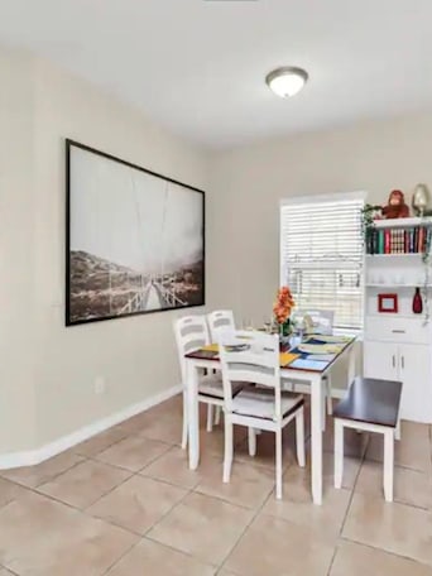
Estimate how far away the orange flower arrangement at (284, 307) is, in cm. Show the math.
Endpoints: (289, 287), (278, 324)
Real span: about 27.5 cm
Apparent span = sqrt((289 - 278)^2 + (324 - 287)^2) = 39 px
Focal length: about 380 px
Distance from the camera = focal length * real span / apparent span = 380 * 27.5 / 39 = 267.9 cm
